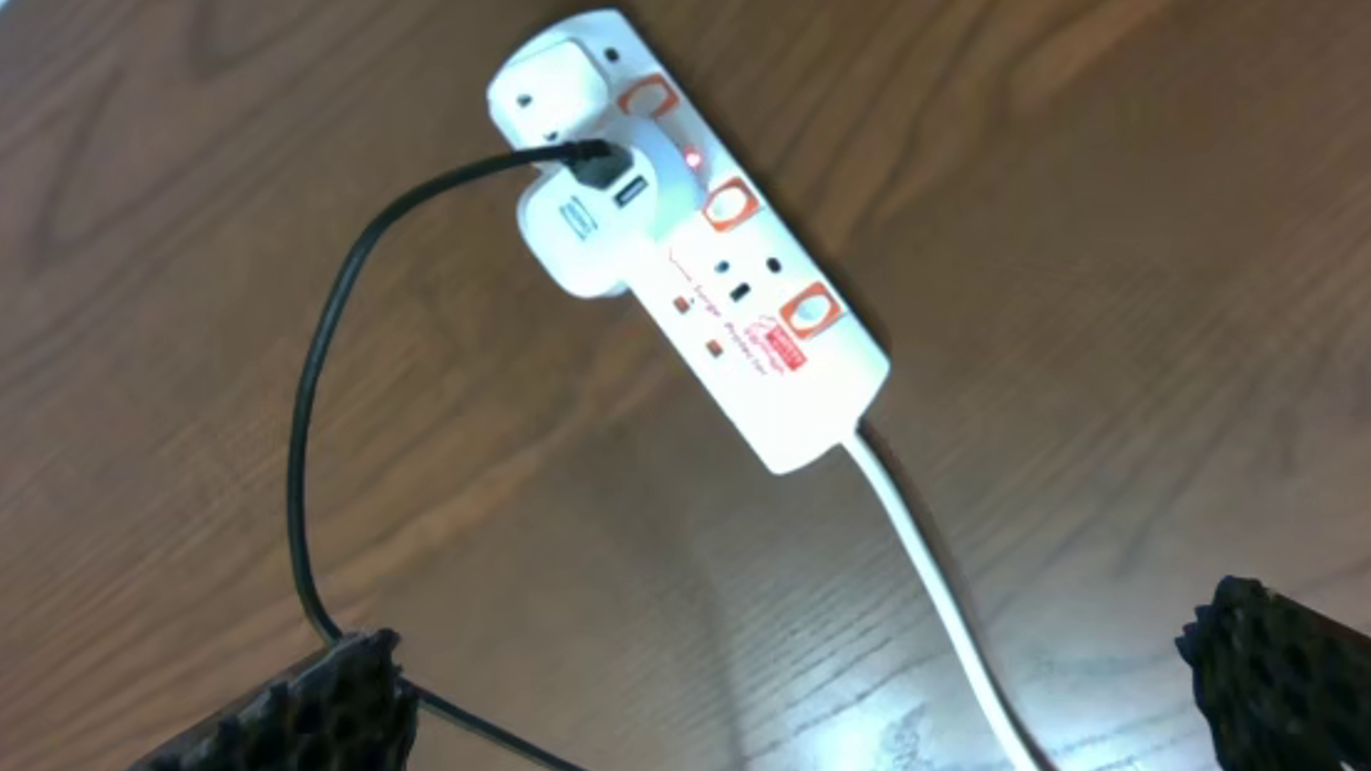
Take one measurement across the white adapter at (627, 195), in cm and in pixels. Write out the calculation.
True size ≈ 20.4 cm
Endpoints: (517, 54), (825, 449)
Apparent size = sqrt((825 - 517)^2 + (449 - 54)^2) = 501 px
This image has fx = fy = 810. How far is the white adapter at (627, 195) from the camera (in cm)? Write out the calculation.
Depth = focal length * true size / apparent size = 810 * 20.4 / 501 = 33.0 cm
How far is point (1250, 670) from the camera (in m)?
0.079
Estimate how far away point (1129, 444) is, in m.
0.331
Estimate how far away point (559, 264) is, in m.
0.304
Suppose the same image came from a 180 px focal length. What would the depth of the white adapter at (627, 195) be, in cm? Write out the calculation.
Depth = focal length * true size / apparent size = 180 * 20.4 / 501 = 7.3 cm
